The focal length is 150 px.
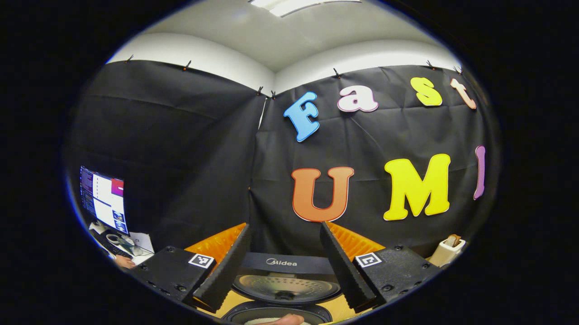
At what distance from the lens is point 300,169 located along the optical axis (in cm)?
72.6

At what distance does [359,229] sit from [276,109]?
97.7 cm

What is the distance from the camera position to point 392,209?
437 mm

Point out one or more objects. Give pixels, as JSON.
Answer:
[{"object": "cooker lid", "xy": [285, 285]}, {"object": "rice cooker", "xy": [276, 312]}]

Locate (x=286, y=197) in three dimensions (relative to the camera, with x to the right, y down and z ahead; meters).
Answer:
(-0.008, 0.195, 0.710)

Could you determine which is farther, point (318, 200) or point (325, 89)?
point (325, 89)

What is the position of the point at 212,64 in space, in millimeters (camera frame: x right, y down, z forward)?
(-621, -928, 789)

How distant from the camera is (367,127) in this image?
1.898 feet

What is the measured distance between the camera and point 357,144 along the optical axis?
59.9 cm

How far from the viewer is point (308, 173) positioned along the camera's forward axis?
69.6 centimetres

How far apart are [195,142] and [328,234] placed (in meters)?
0.775

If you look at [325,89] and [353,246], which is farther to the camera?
[325,89]

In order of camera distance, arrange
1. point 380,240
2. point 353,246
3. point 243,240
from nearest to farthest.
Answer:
point 353,246 < point 243,240 < point 380,240

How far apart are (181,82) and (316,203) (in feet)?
3.455

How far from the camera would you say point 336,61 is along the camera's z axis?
86.4cm

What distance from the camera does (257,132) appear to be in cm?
93.4

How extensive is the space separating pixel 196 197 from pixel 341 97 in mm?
995

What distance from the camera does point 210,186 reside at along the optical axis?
2.210 feet
